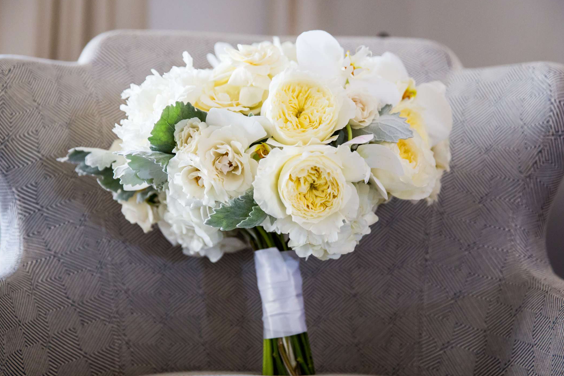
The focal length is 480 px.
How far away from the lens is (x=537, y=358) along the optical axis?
66 cm

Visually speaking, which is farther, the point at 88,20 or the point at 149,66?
the point at 88,20

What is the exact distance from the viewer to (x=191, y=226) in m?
0.64

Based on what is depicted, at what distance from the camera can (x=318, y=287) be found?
838 mm

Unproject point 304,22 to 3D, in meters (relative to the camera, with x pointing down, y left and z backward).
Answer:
(-0.54, -0.07, -1.58)

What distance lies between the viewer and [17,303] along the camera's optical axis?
65cm

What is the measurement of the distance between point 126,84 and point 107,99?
5cm

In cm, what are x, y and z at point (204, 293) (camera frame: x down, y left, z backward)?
(18, 13, -82)

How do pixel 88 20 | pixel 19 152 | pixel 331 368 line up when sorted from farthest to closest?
pixel 88 20 → pixel 331 368 → pixel 19 152

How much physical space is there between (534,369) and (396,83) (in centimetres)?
43

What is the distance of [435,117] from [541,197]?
27 cm

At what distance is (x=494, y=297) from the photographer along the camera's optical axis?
0.75m

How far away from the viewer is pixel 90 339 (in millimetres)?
723

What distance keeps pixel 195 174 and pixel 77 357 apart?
38cm

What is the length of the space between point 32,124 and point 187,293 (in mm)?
357

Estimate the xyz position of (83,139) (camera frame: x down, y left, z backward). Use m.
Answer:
(-0.08, 0.31, -0.76)

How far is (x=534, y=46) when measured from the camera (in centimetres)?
141

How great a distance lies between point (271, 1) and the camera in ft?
5.34

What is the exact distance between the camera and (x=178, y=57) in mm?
860

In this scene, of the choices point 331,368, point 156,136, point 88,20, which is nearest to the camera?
point 156,136

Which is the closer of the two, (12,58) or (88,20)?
(12,58)

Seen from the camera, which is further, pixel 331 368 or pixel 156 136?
pixel 331 368

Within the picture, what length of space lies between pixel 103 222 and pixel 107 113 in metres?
0.18
